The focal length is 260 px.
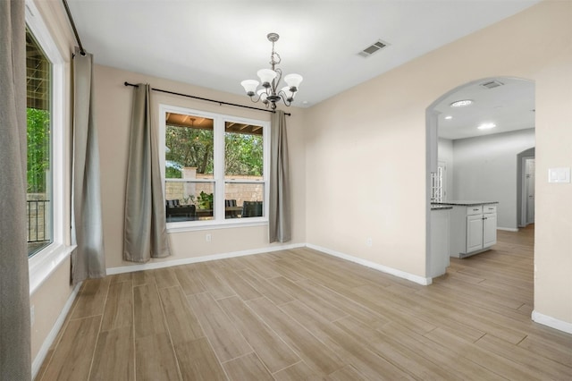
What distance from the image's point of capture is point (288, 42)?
2.93m

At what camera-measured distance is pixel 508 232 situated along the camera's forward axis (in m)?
6.98

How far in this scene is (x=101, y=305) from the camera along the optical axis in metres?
2.64

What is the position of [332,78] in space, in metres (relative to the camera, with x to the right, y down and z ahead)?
(0.71, -1.69, 3.90)

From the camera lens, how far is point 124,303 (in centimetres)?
268

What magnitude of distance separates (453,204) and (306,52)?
3.65m

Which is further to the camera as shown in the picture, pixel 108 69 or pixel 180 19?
pixel 108 69

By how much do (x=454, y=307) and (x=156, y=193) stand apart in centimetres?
388

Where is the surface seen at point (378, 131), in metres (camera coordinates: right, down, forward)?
(1.36, -0.88, 3.83)

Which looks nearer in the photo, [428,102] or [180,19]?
[180,19]

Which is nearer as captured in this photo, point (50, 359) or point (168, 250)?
point (50, 359)

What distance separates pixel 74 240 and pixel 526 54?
484 centimetres

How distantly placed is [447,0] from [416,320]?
286 cm

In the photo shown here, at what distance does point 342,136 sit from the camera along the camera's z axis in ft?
14.8

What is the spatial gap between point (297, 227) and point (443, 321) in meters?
3.19

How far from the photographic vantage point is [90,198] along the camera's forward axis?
2975mm

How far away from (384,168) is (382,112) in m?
0.81

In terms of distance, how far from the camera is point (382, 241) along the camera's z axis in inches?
148

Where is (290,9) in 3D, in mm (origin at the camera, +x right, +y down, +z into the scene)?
(45, -1675, 2402)

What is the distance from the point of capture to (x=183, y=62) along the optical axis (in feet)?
11.2

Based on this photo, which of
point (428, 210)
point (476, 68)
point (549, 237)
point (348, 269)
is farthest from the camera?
point (348, 269)

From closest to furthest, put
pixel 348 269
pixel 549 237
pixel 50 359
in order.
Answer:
pixel 50 359 → pixel 549 237 → pixel 348 269

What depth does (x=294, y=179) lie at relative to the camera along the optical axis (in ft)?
17.2
